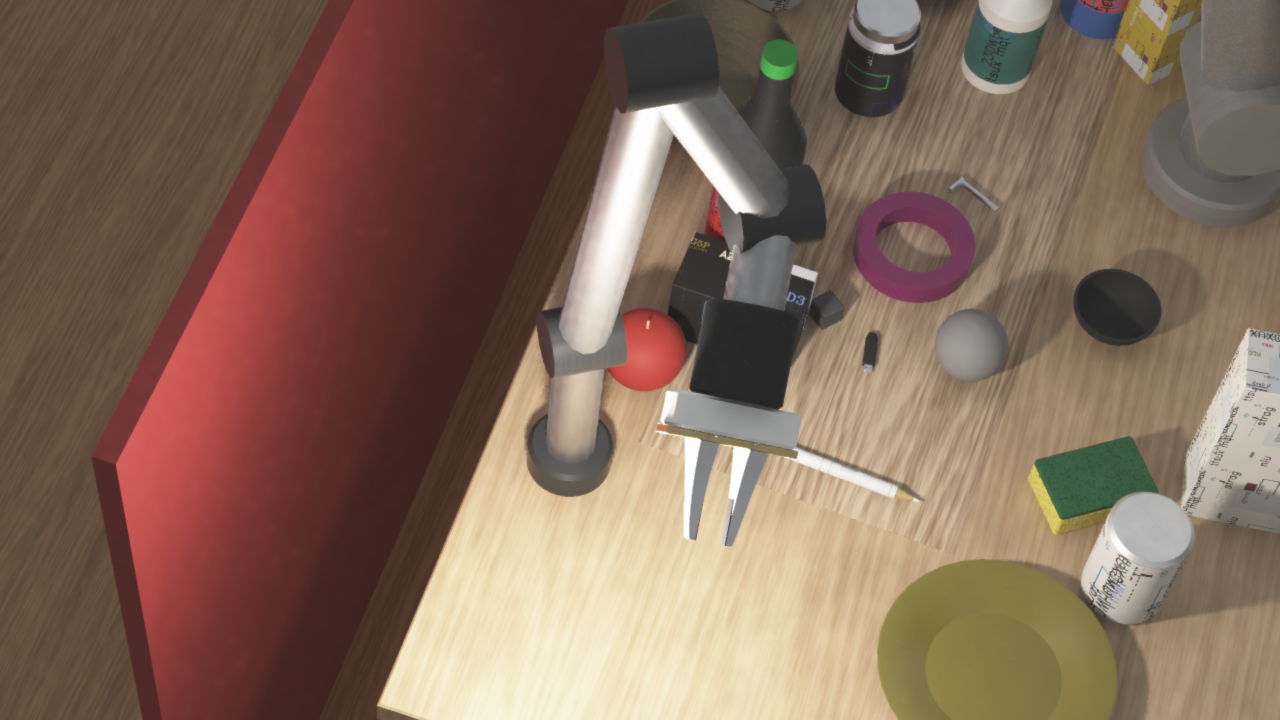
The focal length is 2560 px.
The depth of the hex key @ column 973, row 192 is 247 cm.
The ball @ column 971, row 345 appears at a camera distance of 230 cm.
The direct distance between the jar @ column 877, row 56 and the bowl @ column 1116, row 307 works out to 33 cm.
Seen from the camera, the bowl @ column 1116, row 307 lies at a depth of 241 cm.
From where the picture was taken, the jar @ column 877, row 56 is about 243 cm away.
The camera is separated from the point at column 1267, row 51 by 230 cm.
